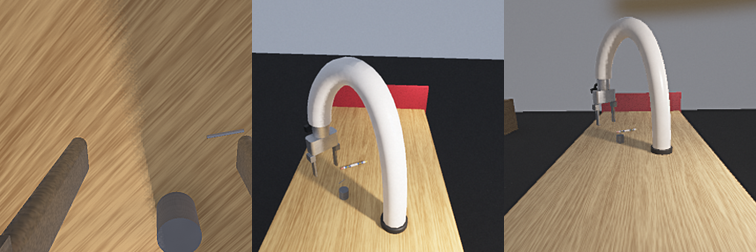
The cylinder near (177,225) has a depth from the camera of twenty-two centimetres.
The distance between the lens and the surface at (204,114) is twenty-two centimetres.
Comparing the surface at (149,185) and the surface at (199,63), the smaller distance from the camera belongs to the surface at (199,63).
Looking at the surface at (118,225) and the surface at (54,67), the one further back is the surface at (118,225).
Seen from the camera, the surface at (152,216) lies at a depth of twenty-six centimetres.
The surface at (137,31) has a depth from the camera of twenty centimetres.
